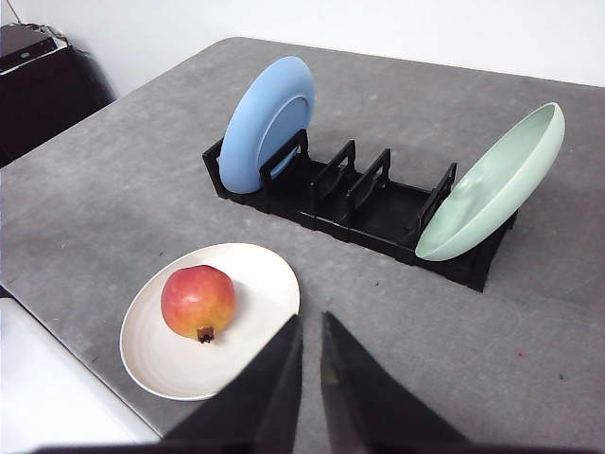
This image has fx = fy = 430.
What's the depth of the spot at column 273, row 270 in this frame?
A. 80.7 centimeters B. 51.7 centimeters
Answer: B. 51.7 centimeters
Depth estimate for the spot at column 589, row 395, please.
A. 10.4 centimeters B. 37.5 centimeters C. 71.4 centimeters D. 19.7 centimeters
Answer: B. 37.5 centimeters
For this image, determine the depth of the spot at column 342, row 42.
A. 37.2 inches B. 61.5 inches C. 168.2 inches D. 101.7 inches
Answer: A. 37.2 inches
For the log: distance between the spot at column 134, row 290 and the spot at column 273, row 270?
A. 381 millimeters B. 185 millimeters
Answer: B. 185 millimeters
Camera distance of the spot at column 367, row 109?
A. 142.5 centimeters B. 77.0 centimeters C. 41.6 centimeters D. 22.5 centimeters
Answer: B. 77.0 centimeters
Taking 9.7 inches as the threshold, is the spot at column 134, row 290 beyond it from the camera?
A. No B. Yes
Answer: B. Yes
